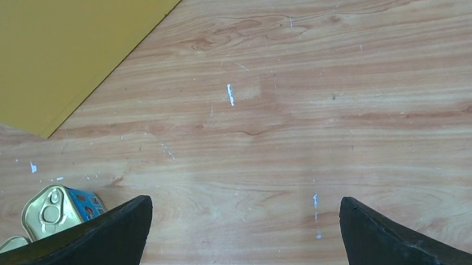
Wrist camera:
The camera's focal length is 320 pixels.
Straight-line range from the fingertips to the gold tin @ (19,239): 0.272 m.
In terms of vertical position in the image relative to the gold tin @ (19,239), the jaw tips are further up.
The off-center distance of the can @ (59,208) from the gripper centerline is 0.182 m left.
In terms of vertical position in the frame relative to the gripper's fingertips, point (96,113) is further up.
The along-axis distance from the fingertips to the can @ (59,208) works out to 0.078 m.
